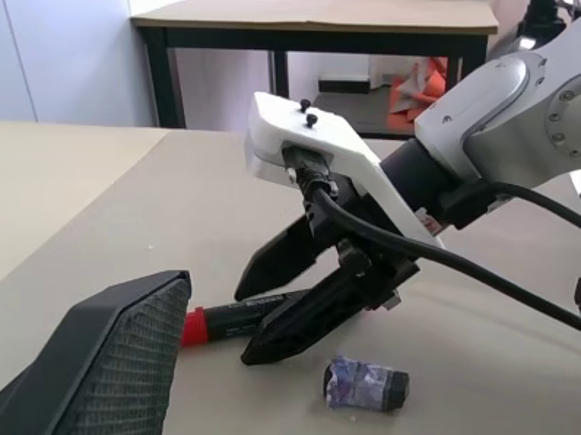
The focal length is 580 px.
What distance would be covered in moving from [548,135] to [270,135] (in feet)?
0.415

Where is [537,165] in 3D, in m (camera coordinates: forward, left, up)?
(0.269, -0.119, 0.025)

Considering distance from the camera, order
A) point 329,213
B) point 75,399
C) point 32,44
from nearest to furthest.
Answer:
point 75,399, point 329,213, point 32,44

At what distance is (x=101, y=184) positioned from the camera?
544 millimetres

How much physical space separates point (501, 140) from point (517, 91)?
0.024 meters

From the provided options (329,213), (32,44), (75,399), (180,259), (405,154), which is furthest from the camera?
(32,44)

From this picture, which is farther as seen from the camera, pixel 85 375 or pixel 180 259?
pixel 180 259

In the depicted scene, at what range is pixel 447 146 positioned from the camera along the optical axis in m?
0.277

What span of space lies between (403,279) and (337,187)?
0.057 meters

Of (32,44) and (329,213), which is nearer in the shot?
(329,213)

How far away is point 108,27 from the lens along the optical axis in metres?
1.154

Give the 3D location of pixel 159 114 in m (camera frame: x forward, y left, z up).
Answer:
(1.332, 0.289, 0.228)

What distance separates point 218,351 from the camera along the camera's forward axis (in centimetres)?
31.2

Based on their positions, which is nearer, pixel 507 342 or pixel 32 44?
pixel 507 342

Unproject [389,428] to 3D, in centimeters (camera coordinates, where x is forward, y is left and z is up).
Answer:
(25.7, -4.5, -9.7)

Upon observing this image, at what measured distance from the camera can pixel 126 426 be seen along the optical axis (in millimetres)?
75

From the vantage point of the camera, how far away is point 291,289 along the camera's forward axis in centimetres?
35.6

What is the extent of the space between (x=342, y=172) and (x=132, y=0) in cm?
108.4

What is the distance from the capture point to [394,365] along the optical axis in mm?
291

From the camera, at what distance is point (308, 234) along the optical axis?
1.032 ft

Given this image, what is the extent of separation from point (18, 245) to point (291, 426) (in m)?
0.282

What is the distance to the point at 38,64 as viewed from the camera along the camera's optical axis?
992 millimetres

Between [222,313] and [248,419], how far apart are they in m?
0.070
